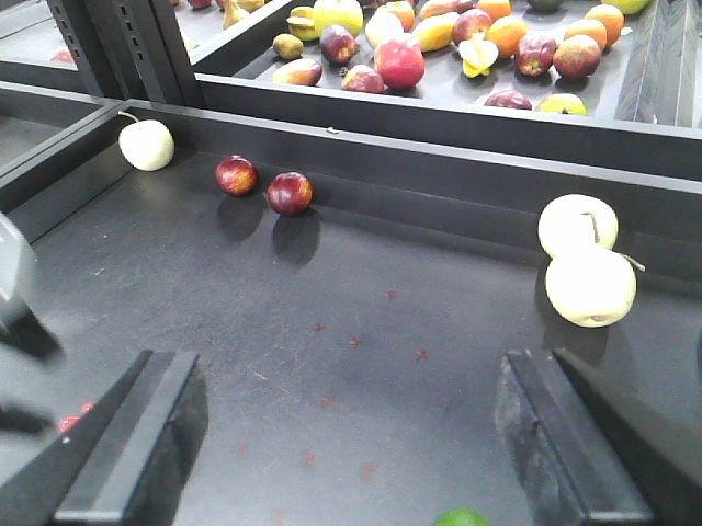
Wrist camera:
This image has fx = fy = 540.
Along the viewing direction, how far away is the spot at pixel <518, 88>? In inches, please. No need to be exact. Around 39 in.
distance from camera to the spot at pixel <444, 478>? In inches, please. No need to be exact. It's roughly 18 in from the lens.
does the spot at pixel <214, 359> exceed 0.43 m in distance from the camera Yes.
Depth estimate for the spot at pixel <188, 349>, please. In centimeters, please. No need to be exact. Somewhere near 60 cm.
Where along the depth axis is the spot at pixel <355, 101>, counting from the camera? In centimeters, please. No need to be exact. Roughly 88 cm.
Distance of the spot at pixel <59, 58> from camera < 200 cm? Yes.
